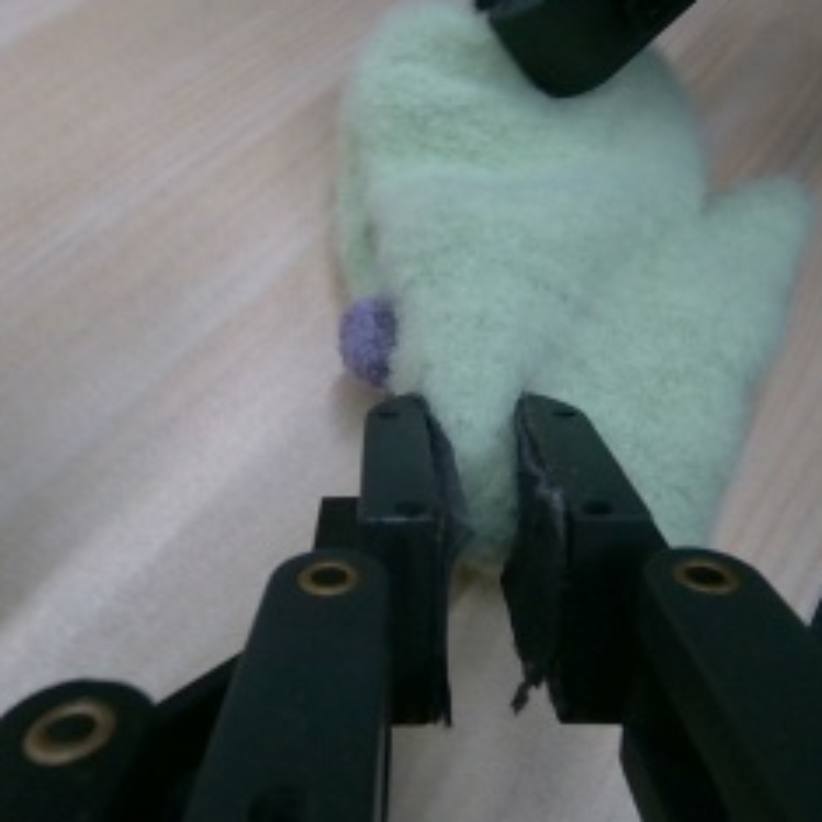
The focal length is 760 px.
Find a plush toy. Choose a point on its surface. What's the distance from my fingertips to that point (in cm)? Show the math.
Where the fingertips would meet: pixel (474, 453), depth: about 11.4 cm
Plush toy: pixel (554, 271), depth: about 10.4 cm
Forward = object depth - fingertip depth = 10.4 - 11.4 = -1.0 cm
Right of the fingertips: about 1.0 cm
Down from the fingertips: about -2.6 cm
Total distance = sqrt(forward^2 + right^2 + down^2) = sqrt((-1.0)^2 + 1.0^2 + (-2.6)^2) = 3.0 cm
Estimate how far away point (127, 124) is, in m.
0.15
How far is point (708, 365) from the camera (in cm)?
10.9
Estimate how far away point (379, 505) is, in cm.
7.4
